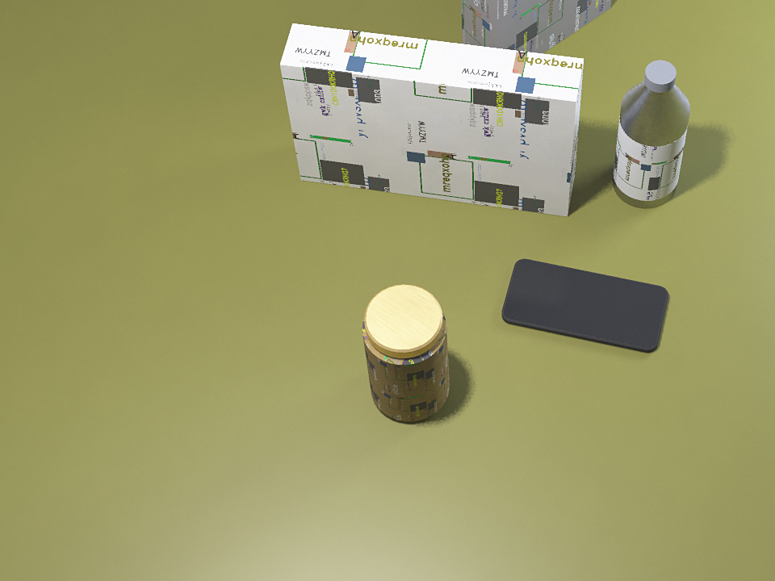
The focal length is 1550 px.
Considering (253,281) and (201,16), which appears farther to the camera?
(201,16)

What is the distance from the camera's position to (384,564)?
57.29 inches

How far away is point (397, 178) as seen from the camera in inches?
64.93

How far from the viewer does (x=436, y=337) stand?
1.420 m

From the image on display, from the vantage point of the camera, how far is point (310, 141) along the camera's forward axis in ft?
5.326

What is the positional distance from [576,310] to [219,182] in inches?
16.44

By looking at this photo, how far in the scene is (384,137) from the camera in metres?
1.590

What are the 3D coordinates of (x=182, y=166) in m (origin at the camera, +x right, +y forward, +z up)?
(-0.227, 1.709, 0.137)

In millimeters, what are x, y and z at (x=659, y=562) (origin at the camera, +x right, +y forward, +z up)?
(253, 1440, -253)

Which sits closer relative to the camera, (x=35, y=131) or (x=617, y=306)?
(x=617, y=306)

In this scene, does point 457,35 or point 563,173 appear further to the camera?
point 457,35

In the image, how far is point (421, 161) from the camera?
5.294 feet

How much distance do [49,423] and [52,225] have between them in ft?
0.788

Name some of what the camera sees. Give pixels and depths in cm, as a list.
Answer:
- phone (585, 305): 157.8 cm
- jar (406, 353): 141.2 cm

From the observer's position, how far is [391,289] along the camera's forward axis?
1444 mm

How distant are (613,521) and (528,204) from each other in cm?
36.2

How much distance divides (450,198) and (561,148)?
0.161 m

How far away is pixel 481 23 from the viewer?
1690 mm
